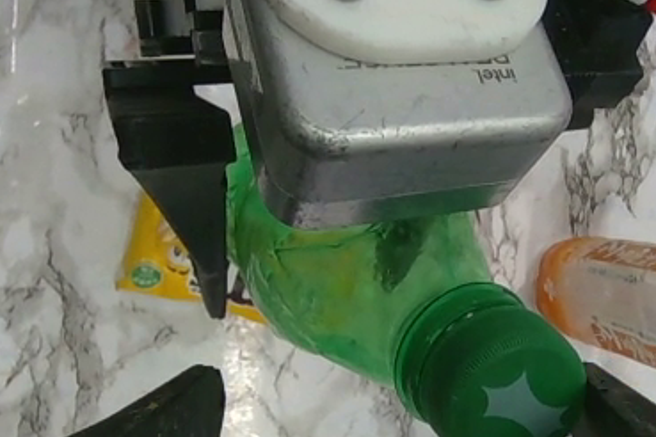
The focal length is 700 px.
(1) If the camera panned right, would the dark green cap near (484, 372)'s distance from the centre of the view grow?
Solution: no
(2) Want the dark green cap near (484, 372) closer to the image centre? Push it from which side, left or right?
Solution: right
